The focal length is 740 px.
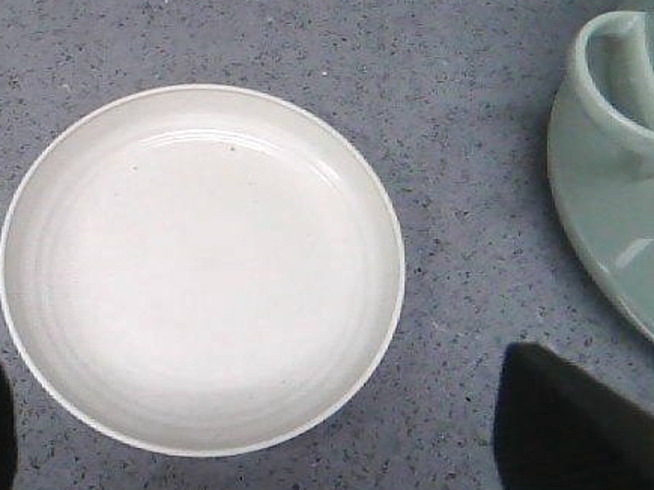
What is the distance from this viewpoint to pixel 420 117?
447 millimetres

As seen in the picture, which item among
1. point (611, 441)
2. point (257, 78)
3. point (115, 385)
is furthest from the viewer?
point (257, 78)

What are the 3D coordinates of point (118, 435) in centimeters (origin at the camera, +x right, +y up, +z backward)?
(-8.8, -8.0, -31.2)

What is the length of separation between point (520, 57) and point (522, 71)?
1.1cm

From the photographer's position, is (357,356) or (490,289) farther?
(490,289)

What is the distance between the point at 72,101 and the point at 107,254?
0.346ft

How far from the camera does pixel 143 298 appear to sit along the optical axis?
358 millimetres

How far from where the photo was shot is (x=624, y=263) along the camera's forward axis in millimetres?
362

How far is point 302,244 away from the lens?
38.5 cm

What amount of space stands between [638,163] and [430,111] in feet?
0.471

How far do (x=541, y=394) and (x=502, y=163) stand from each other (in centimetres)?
34.6

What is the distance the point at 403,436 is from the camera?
36.1 cm

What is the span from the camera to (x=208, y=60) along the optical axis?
44.0cm

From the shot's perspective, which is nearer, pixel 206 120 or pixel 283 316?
pixel 283 316

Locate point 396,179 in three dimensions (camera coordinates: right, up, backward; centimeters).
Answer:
(3.9, 3.7, -42.4)

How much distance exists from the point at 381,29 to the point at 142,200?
196mm

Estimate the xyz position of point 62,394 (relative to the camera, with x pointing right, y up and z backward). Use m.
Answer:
(-0.113, -0.064, -0.316)

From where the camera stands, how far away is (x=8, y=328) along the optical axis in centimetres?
35.0

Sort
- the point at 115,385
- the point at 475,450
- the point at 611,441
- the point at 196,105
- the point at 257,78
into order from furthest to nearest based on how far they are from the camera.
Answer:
the point at 257,78
the point at 196,105
the point at 475,450
the point at 115,385
the point at 611,441

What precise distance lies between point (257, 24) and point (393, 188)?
13.8 centimetres

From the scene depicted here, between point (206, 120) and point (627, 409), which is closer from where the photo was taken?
point (627, 409)

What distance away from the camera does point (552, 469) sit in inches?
4.23

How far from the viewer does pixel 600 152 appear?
357 millimetres
